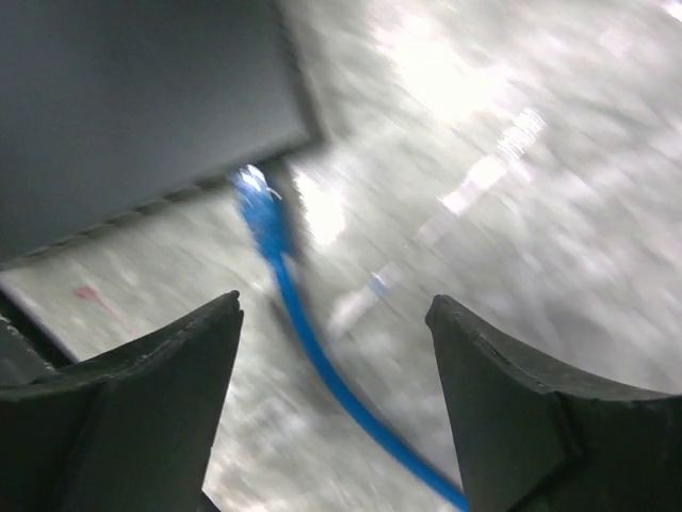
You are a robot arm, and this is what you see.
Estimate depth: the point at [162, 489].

0.091 metres.

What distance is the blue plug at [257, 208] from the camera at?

Depth: 0.148 metres.

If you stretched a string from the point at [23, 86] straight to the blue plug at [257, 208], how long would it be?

Somewhere around 0.099 metres.

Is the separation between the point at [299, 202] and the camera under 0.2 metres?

yes

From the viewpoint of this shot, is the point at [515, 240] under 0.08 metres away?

no

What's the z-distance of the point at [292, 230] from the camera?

Somewhere near 0.162 metres.

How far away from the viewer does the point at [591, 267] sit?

I'd estimate 0.139 metres.

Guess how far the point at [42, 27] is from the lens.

0.147 metres, roughly.

